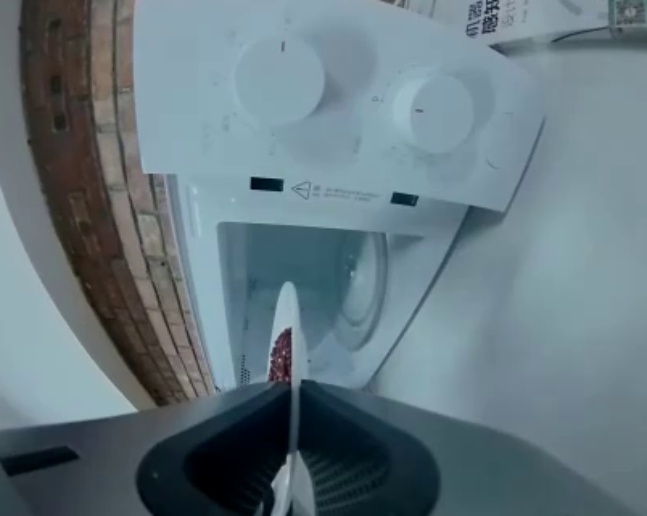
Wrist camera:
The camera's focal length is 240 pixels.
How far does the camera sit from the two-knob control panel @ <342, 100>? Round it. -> 11cm
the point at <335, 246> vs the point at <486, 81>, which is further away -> the point at <335, 246>
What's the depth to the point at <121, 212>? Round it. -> 41cm
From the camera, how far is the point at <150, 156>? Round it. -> 10cm
